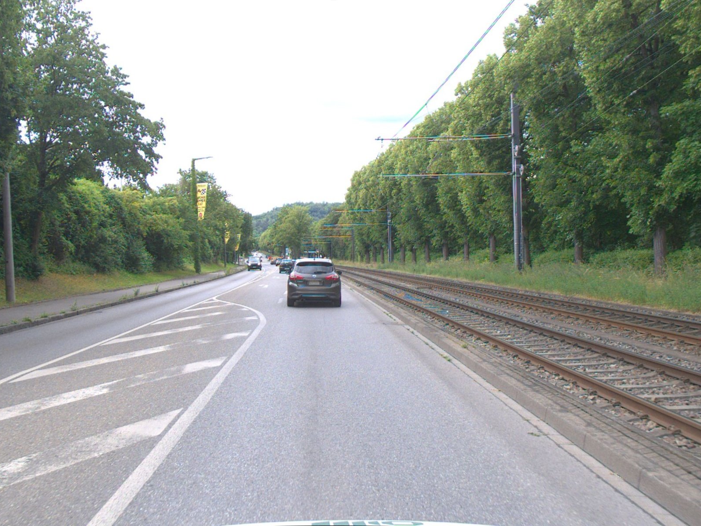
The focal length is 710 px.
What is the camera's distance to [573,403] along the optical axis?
22.8 feet

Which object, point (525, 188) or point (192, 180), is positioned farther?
point (192, 180)

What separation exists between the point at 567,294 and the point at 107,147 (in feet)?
63.5

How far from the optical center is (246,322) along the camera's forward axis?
56.5 ft

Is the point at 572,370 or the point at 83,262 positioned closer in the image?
the point at 572,370

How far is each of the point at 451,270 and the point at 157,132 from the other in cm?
2573

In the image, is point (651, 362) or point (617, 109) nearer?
point (651, 362)

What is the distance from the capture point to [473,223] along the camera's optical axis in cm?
5311

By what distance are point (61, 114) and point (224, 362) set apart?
75.3ft

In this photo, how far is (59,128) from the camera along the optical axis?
2795 cm

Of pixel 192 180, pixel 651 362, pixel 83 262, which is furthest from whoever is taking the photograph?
pixel 192 180

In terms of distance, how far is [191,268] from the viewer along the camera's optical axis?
2932 inches

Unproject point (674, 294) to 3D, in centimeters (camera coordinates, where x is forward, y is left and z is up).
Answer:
(1975, -891, -83)

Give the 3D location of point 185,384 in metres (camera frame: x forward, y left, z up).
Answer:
(8.70, 2.04, -1.43)

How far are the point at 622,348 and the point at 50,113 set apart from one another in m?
24.7

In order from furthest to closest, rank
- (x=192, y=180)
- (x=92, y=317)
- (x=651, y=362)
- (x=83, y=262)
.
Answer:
(x=192, y=180) > (x=83, y=262) > (x=92, y=317) > (x=651, y=362)

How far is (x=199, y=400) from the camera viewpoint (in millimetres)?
7729

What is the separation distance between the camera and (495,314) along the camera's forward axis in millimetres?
19414

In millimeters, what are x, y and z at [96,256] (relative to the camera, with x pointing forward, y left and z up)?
(40158, 14561, 340)

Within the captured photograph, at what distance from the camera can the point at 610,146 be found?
3069 centimetres

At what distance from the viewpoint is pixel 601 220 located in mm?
34507

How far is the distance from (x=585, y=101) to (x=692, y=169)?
39.8 ft

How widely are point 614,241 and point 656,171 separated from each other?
412 inches
